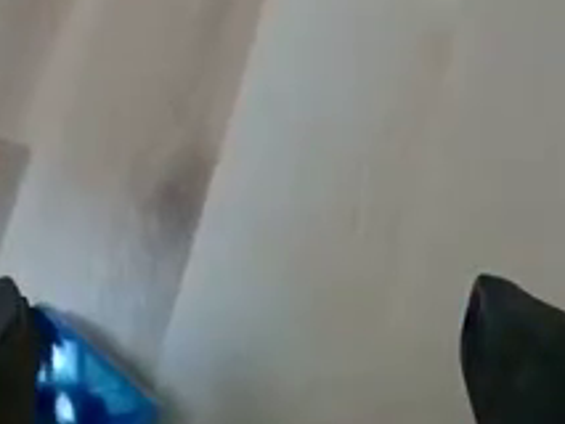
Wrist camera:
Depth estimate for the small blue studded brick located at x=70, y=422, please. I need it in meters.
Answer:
Close to 0.167 meters.
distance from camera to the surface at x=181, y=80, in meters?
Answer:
Estimated at 0.203 meters.
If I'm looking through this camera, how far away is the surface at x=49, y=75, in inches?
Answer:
About 8.0 inches from the camera.
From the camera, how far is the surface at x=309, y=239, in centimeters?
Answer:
The depth is 19.6 centimeters.
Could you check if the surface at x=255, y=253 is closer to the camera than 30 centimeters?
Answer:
Yes
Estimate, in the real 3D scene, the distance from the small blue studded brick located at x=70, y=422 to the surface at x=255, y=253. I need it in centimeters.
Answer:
Just about 5.6 centimeters.
